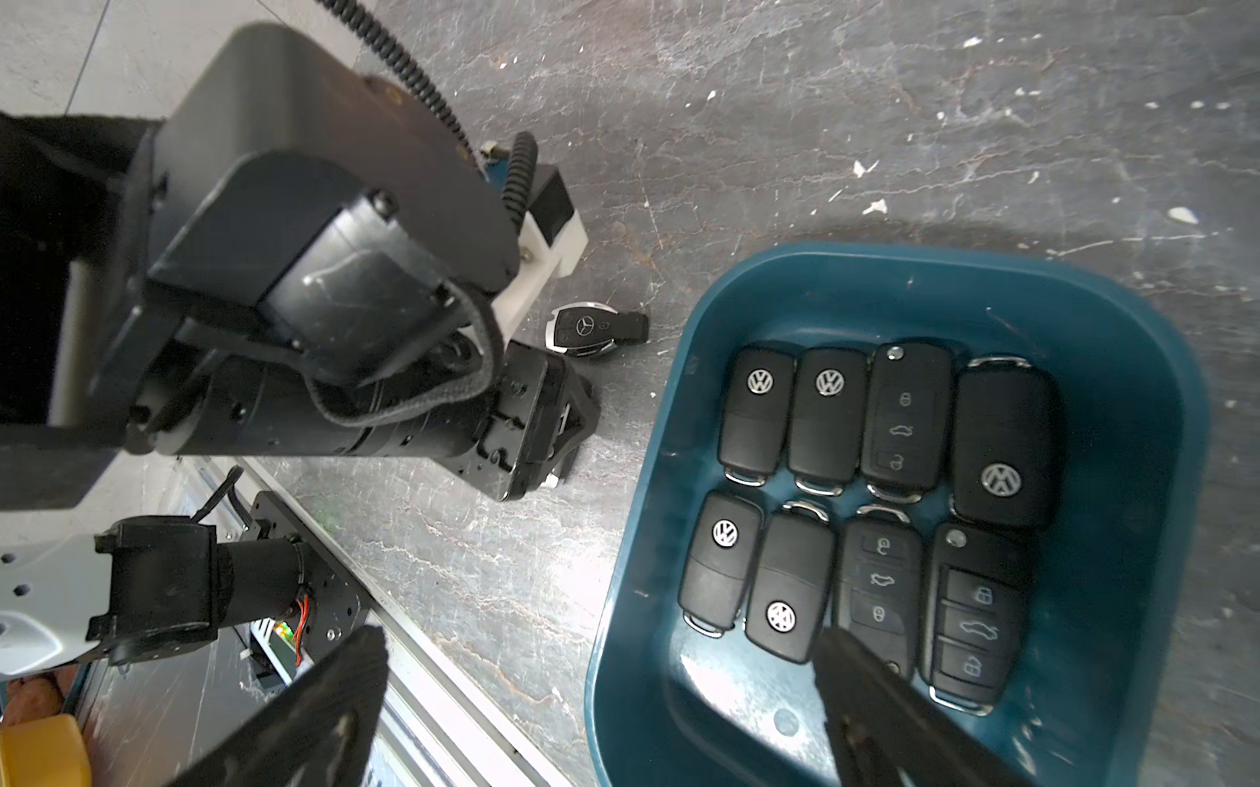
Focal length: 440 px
Width-wise, the BMW key at (x=758, y=383) comes in at 3.2 cm.
